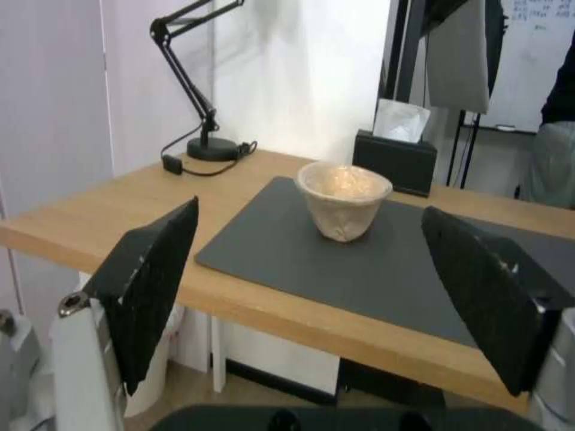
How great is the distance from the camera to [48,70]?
2.827 ft

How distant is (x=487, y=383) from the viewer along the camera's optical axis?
0.909 feet

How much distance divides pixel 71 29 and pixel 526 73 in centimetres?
291.8

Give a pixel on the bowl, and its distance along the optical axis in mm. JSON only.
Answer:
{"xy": [342, 200], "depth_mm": 406}

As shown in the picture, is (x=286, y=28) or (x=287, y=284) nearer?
(x=287, y=284)

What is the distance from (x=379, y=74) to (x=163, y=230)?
2.842 ft

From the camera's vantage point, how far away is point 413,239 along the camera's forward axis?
0.510m

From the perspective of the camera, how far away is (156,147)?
107.5 cm

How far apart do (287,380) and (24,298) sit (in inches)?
37.78

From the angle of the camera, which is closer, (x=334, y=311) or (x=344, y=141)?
(x=334, y=311)

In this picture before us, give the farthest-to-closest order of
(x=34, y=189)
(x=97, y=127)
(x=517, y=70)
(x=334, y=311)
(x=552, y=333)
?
(x=517, y=70)
(x=97, y=127)
(x=34, y=189)
(x=334, y=311)
(x=552, y=333)

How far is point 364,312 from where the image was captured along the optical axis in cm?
34.0

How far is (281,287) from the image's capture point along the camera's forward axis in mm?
367

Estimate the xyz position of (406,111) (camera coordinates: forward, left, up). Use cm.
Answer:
(74.9, -31.2, 20.4)

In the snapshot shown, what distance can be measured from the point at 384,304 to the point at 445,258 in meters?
0.263

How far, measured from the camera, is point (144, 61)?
3.290 ft

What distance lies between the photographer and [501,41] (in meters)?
1.701

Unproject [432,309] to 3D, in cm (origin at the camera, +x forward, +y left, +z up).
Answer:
(35.4, -17.9, -8.5)
